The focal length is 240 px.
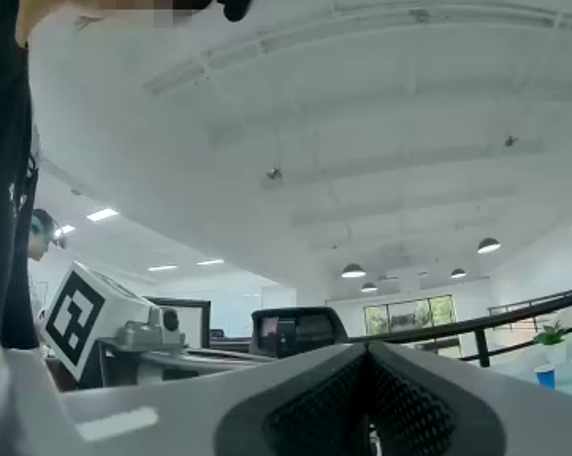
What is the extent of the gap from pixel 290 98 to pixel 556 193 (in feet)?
16.269

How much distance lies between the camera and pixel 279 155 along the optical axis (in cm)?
387.6

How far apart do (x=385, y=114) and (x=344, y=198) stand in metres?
2.341

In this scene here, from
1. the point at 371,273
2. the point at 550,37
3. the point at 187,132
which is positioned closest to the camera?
the point at 550,37

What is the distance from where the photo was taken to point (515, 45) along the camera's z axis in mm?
1432

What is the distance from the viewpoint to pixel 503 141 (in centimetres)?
285.1

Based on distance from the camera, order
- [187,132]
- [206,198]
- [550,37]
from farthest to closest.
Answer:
1. [206,198]
2. [187,132]
3. [550,37]

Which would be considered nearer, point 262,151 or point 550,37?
point 550,37

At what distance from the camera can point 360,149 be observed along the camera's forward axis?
3651mm

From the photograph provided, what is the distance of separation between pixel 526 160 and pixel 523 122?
124.2 centimetres

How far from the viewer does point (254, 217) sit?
480.4cm

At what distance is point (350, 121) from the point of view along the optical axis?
3054mm

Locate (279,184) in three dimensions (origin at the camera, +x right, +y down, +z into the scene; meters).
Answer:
(-0.133, -0.808, 4.556)

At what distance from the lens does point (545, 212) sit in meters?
2.926

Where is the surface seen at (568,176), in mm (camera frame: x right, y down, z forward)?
(4675, -949, 2176)

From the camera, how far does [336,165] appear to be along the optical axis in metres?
4.074

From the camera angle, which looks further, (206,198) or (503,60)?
(206,198)

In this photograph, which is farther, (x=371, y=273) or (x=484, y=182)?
(x=371, y=273)

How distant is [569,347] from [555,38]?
3.260m

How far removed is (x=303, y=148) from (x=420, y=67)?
6.763 ft

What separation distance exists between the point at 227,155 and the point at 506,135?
184.36 inches

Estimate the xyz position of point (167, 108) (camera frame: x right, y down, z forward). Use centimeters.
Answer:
(-152.3, -141.3, 283.5)

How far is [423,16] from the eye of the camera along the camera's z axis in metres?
1.472
